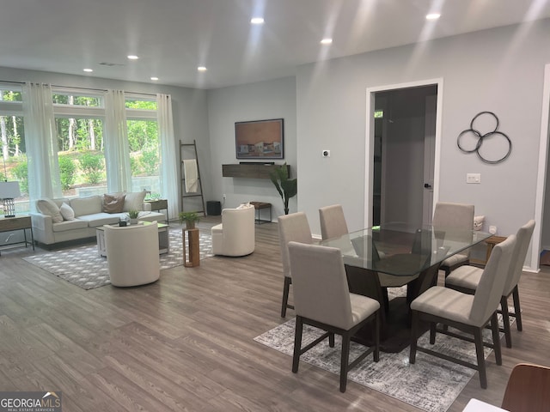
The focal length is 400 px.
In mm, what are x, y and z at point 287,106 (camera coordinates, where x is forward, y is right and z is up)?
(7762, 243, 1951)

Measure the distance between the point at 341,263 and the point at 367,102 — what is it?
395 cm

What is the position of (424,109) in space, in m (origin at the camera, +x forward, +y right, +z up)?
(6.44, 2.43, 1.56)

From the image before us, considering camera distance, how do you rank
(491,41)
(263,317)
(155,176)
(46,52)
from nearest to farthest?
(263,317) → (491,41) → (46,52) → (155,176)

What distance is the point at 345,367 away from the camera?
2.43 metres

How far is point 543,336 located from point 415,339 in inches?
47.5

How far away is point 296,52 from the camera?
560 cm

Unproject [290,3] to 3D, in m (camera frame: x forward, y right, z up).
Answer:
(3.67, 0.14, 1.86)

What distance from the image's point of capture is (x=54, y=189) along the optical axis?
689cm

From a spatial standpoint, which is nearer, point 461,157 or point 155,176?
point 461,157

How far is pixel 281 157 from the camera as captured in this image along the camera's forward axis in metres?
7.94

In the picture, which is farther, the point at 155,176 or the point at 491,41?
the point at 155,176

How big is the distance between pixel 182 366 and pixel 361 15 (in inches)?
142

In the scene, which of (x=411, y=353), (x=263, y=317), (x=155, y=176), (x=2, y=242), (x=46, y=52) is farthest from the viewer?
(x=155, y=176)

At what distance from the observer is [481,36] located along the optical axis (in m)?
4.66

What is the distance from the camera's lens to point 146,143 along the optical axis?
27.3 ft

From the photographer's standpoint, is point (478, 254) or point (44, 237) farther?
point (44, 237)

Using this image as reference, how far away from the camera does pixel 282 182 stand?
23.8ft

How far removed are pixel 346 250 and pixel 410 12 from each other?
2547 mm

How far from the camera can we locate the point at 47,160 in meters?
6.72

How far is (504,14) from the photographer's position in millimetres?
4051

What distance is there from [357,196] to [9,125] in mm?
5684

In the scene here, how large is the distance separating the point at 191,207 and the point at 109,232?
4915mm
